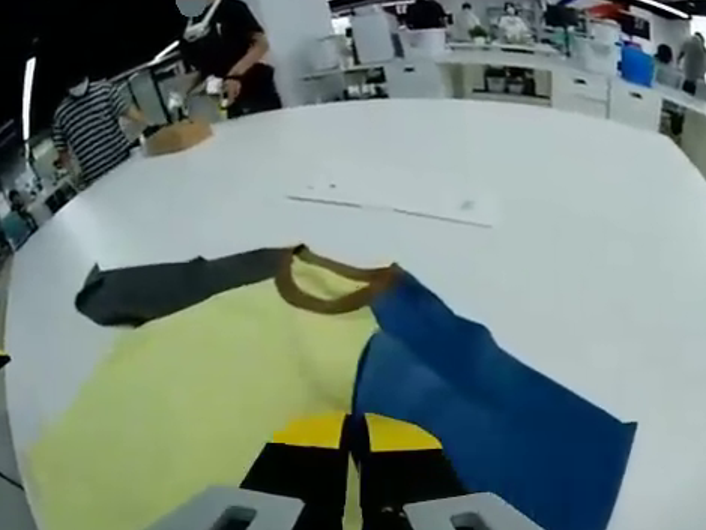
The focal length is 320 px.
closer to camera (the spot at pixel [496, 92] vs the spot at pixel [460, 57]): spot at pixel [460, 57]
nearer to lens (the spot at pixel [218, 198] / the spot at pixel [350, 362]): spot at pixel [350, 362]
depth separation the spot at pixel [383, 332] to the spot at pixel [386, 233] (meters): 0.11
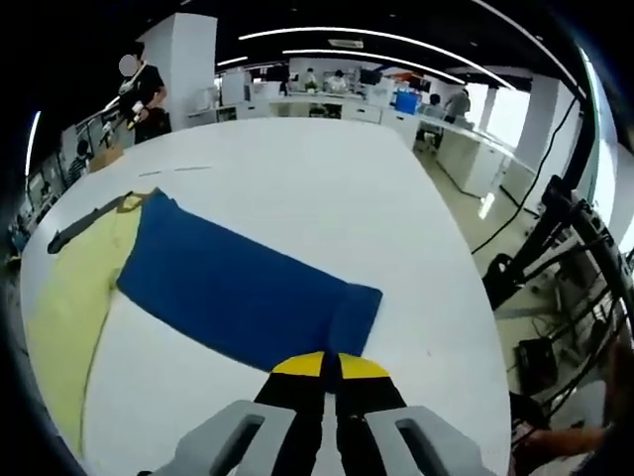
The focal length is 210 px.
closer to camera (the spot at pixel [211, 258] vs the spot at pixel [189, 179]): spot at pixel [211, 258]
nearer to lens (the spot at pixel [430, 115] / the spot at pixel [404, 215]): spot at pixel [404, 215]
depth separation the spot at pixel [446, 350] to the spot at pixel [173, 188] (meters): 0.17
